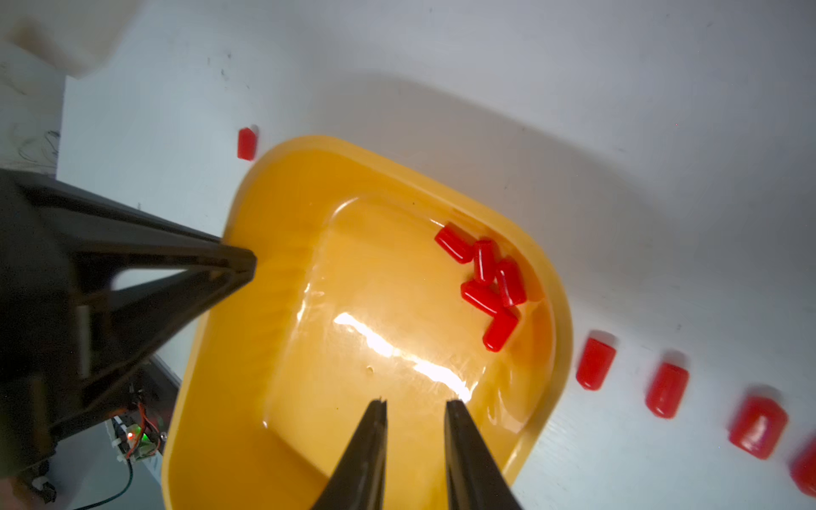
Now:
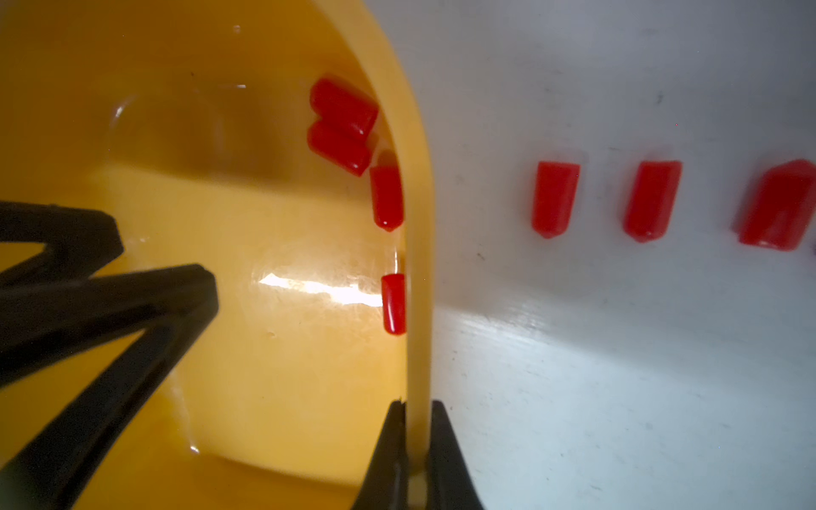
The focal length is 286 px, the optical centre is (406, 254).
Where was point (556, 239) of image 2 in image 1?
[592, 392]
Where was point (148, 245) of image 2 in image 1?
[302, 298]
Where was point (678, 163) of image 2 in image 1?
[686, 372]
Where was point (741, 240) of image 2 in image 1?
[730, 438]
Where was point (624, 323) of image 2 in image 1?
[639, 471]
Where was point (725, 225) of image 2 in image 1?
[721, 423]
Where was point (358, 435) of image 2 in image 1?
[405, 489]
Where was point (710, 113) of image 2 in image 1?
[713, 347]
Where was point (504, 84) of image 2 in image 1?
[575, 284]
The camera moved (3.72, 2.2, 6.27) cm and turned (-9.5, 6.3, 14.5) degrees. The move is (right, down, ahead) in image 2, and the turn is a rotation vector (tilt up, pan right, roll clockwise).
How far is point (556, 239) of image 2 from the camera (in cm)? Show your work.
In image 1: (592, 392)
Lens distortion: small, but non-square pixels can throw off triangulation
Depth by eye ≈ 10.8 cm
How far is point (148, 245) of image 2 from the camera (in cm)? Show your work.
In image 1: (302, 298)
Lens distortion: small
With the camera's turn undone = (302, 298) rotated by (9.5, -6.3, -14.5) degrees = (276, 281)
Parallax in x = 276 - 148 = 128 px
Pixels from centre = 276 - 406 = -130 px
Depth = (focal length × move right - pixels from centre × move ahead) / parallax = (286 × 3.72 - (-130) × 6.27) / 128 = (1063.92 - (-815.1)) / 128 = 1879.02 / 128 = 14.7 cm
